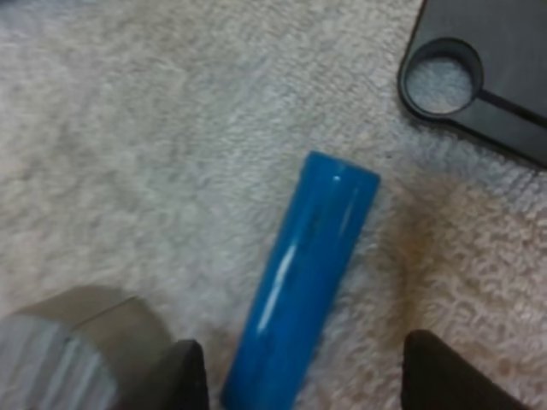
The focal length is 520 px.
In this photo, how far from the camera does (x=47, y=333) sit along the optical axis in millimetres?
118

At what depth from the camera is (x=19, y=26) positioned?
147 mm

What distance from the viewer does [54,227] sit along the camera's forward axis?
0.149m

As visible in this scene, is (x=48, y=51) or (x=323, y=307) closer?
(x=323, y=307)

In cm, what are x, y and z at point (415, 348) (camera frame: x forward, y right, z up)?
(10.0, 2.5, -2.5)

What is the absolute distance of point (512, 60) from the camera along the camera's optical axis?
0.107m

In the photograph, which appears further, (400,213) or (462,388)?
(400,213)

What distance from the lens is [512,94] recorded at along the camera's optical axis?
0.108m

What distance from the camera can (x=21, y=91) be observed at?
14.8 centimetres

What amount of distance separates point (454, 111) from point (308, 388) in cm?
7.7

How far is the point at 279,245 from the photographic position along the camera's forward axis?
0.400 ft

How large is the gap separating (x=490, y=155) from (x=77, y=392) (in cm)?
10.8

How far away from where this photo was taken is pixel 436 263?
4.93 inches

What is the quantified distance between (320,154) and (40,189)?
0.083 metres

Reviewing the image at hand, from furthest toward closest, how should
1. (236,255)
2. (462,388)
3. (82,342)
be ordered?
(236,255) → (82,342) → (462,388)

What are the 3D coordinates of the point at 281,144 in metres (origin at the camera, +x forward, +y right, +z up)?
(0.132, -0.001, 0.018)

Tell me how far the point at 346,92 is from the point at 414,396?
7.1 centimetres

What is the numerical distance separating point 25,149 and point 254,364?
90 millimetres

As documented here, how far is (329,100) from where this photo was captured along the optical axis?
129 mm

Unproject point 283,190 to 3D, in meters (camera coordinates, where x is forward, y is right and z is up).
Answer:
(0.133, 0.000, 0.006)

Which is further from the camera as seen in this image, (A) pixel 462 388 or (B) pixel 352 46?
(B) pixel 352 46

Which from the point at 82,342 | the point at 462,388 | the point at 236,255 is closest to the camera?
the point at 462,388

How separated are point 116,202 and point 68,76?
0.037m
